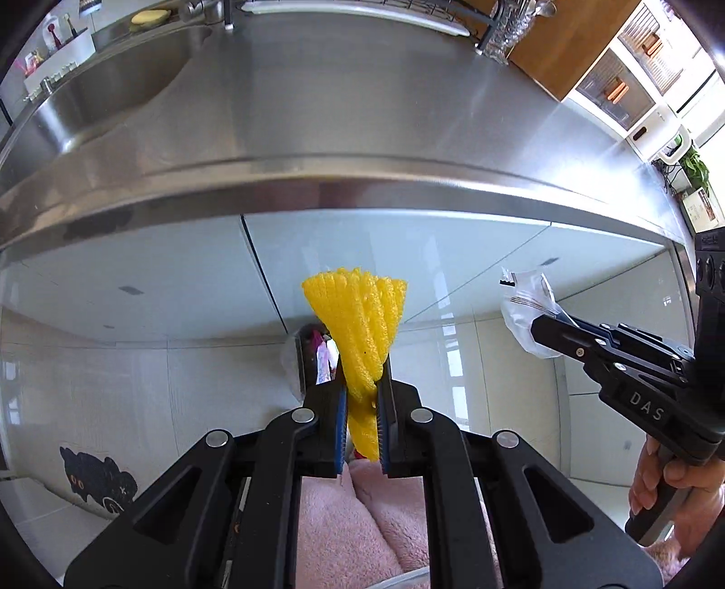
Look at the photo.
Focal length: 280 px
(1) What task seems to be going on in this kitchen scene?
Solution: Someone seems to be using hand-held grippers to pick up and move items, possibly to tidy up the kitchen.
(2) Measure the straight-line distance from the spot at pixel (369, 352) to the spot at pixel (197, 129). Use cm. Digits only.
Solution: 20.5
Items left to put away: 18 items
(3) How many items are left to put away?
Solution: There are 18 items left to put away.
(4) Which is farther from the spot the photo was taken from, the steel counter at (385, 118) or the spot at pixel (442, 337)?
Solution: spot at pixel (442, 337)
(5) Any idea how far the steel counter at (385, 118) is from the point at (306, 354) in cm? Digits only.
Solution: 50.1
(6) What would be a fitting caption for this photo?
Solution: A gripper holds a ruffled yellow item in front of a kitchen counter.
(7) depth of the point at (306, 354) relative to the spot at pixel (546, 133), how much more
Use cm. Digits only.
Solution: 33.0
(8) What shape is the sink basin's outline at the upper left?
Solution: The visible part of the sink basin has a rounded, curved outline.
